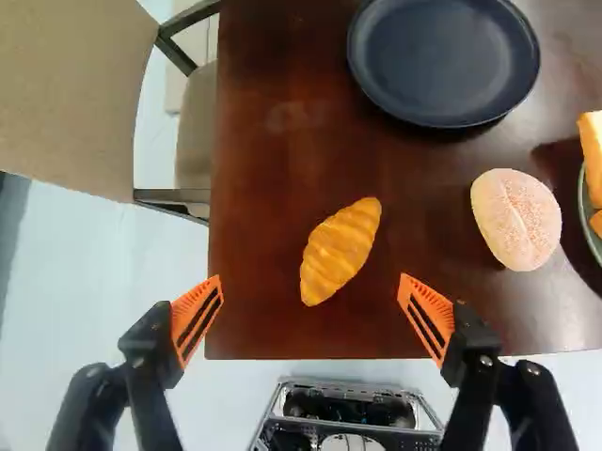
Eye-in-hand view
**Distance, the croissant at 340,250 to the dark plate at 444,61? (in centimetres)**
30.8 cm.

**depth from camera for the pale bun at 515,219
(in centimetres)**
21.8 cm.

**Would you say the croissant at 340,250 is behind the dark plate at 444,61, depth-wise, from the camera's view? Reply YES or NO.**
NO.

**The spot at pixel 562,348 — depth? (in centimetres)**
24.0 cm.

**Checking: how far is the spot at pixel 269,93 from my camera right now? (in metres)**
0.327 m.

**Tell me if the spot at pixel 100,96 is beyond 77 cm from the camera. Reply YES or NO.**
NO.

